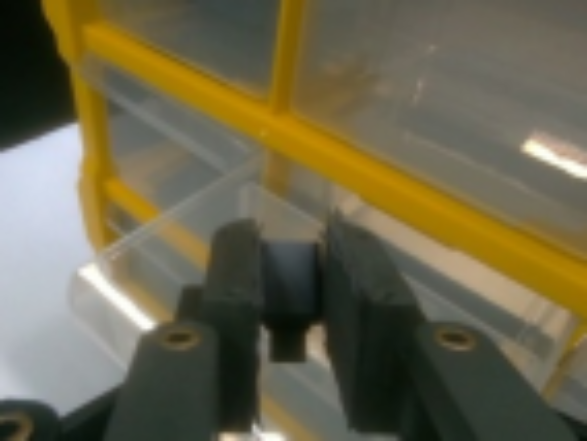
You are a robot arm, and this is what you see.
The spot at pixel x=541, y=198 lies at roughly 15 centimetres from the camera.
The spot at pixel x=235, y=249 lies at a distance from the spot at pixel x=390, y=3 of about 10 centimetres.
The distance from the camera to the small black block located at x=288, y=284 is 10 centimetres.
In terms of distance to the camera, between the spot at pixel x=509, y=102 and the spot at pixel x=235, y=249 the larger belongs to the spot at pixel x=509, y=102.
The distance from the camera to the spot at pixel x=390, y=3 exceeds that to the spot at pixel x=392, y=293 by 8 centimetres.
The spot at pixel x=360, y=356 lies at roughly 8 centimetres from the camera.
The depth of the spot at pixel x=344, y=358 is 8 centimetres.
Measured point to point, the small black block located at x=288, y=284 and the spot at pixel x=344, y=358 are 2 centimetres apart.
